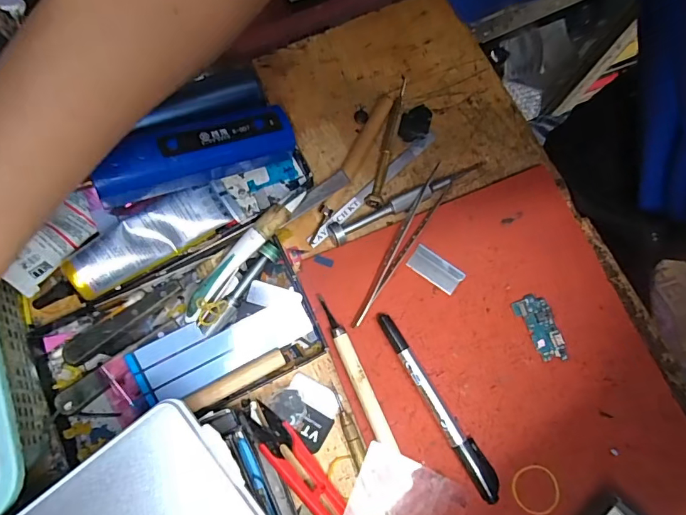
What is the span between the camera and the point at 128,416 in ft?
0.938

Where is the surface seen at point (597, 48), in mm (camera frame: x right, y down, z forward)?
(389, -319, 688)

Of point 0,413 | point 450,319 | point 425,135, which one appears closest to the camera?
point 0,413

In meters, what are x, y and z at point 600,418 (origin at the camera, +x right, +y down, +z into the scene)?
(0.168, 0.105, 0.294)

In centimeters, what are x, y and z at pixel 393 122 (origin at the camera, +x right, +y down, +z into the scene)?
(3.9, -10.3, 34.3)

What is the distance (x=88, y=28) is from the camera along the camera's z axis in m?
0.193

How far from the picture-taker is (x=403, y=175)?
1.102ft

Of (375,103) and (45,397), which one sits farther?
(375,103)

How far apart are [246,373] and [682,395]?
289 millimetres

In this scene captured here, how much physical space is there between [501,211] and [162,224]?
0.236m

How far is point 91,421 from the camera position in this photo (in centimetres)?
28.6

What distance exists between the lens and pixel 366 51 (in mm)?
356

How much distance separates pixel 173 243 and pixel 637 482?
1.105 feet

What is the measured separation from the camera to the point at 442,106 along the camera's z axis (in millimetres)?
350

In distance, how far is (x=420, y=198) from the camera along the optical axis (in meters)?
0.323

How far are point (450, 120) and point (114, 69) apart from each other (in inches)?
9.33

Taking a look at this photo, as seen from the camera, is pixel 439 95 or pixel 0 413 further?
pixel 439 95

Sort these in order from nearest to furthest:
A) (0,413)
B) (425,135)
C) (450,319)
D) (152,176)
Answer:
(0,413) < (152,176) < (450,319) < (425,135)

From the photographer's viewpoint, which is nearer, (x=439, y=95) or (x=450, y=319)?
(x=450, y=319)

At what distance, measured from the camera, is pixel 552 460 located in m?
0.287

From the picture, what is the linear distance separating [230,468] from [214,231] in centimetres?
15.4

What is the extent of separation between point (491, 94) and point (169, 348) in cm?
29.9

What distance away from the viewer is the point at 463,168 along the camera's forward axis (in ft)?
1.110
